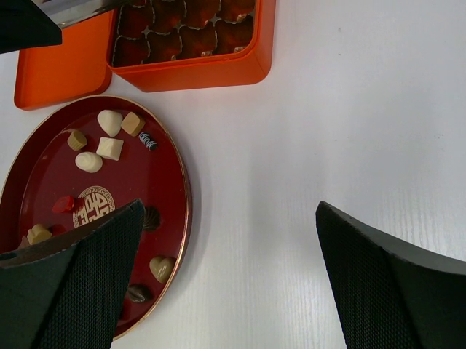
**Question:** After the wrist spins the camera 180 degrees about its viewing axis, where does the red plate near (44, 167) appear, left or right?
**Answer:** right

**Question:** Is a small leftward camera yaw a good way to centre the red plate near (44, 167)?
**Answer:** yes

